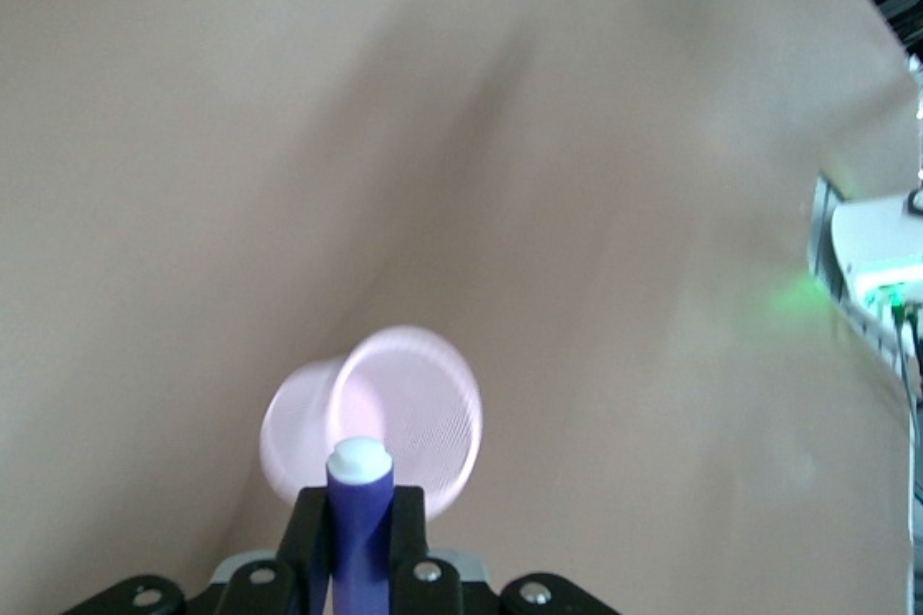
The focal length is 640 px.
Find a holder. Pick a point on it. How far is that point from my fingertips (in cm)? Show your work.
Where the fingertips would meet: pixel (358, 525), depth ≈ 16.4 cm
Holder: pixel (411, 409), depth ≈ 38.3 cm
Forward = object depth - fingertip depth = 38.3 - 16.4 = 21.9 cm
Right of the fingertips ≈ 1.8 cm
Down from the fingertips ≈ 1.3 cm
Straight-line distance = √(forward² + right² + down²) = √(21.9² + 1.8² + 1.3²) = 22.0 cm
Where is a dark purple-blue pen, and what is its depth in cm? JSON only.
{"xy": [358, 557], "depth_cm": 14.5}
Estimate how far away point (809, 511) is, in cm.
66.3
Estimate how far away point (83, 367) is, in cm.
33.8
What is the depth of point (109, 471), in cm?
33.2
